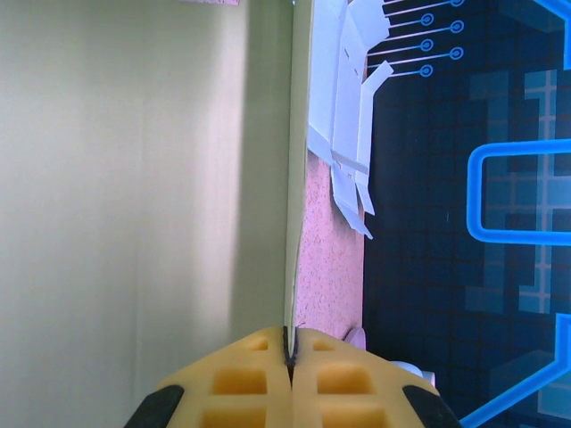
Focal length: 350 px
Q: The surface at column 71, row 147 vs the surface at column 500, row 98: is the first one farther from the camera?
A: no
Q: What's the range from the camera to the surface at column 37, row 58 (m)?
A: 0.124 m
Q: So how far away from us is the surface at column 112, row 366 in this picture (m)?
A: 0.142 m
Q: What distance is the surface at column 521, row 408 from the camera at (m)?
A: 0.456 m
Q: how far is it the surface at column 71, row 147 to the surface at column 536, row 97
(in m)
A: 0.523 m
